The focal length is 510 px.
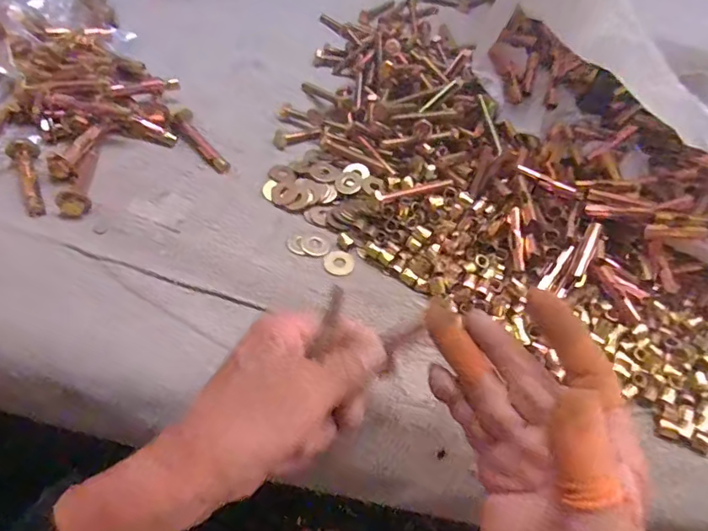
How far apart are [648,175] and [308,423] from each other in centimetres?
34.0

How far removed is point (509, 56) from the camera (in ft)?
1.518

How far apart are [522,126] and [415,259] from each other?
18.7 cm

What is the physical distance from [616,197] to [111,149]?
36.5 cm

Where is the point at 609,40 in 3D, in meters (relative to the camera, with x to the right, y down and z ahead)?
(0.164, -0.144, 0.327)

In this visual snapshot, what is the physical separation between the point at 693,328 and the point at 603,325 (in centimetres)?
6.1

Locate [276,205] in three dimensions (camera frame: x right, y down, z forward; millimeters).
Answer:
(-56, -44, 371)

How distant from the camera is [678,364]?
12.77 inches

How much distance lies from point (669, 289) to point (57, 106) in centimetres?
45.0

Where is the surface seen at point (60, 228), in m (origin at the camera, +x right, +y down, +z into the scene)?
(-0.184, -0.023, 0.319)

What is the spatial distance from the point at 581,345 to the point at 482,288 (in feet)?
0.392

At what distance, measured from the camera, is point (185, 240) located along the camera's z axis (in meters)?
0.335

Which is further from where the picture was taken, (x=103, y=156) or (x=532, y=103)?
(x=532, y=103)

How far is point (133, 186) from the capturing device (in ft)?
1.159

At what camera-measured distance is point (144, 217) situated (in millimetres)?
344

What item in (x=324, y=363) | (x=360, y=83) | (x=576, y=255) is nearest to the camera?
(x=324, y=363)

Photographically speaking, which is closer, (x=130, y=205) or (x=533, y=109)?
(x=130, y=205)

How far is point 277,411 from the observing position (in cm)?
22.4

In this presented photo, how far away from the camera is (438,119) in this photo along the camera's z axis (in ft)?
1.346

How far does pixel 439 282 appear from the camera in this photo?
335 millimetres

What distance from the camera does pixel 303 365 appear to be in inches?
9.26

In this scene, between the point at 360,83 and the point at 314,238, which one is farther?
the point at 360,83

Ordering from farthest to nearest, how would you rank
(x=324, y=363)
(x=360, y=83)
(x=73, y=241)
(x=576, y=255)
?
(x=360, y=83) → (x=576, y=255) → (x=73, y=241) → (x=324, y=363)
